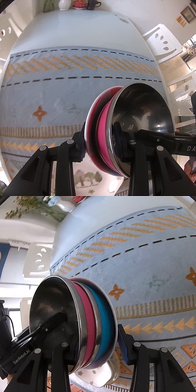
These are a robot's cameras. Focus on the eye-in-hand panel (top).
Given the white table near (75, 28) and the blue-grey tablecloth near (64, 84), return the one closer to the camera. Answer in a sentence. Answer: For the white table near (75, 28) versus the blue-grey tablecloth near (64, 84), closer to the camera is the blue-grey tablecloth.
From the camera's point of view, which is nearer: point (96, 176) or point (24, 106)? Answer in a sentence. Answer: Of point (96, 176) and point (24, 106), the camera is closer to point (96, 176).
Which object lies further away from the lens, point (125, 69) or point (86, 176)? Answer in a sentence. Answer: Between point (125, 69) and point (86, 176), the one lying at greater depth is point (125, 69).
